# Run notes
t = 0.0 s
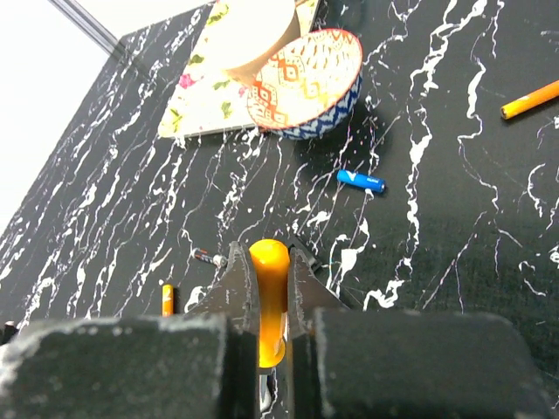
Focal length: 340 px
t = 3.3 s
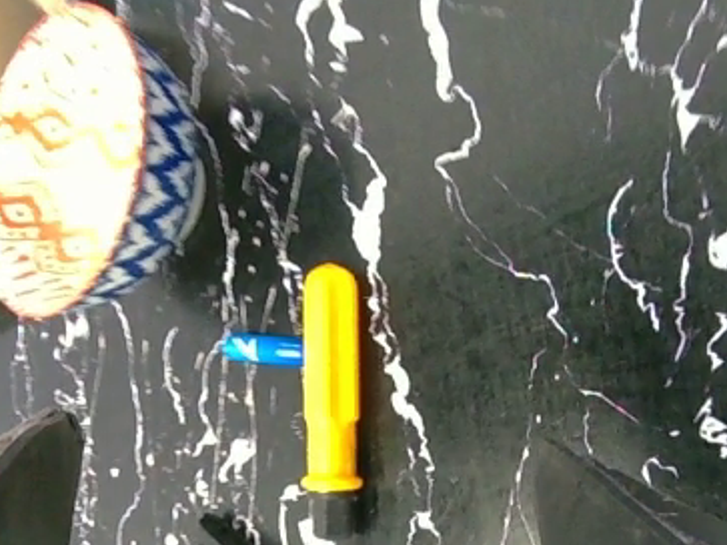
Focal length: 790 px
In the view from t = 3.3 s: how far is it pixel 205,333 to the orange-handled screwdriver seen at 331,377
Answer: Approximately 8.2 cm.
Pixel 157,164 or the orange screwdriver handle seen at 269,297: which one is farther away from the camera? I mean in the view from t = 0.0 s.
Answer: Pixel 157,164, I'd say.
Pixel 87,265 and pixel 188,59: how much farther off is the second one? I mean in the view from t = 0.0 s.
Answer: Around 11.9 cm, I think.
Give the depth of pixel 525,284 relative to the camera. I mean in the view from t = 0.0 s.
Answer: Pixel 525,284 sits about 20.9 cm away.
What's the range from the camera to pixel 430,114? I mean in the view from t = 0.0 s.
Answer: About 29.5 cm from the camera.
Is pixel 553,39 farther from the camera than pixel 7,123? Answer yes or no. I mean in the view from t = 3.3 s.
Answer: no
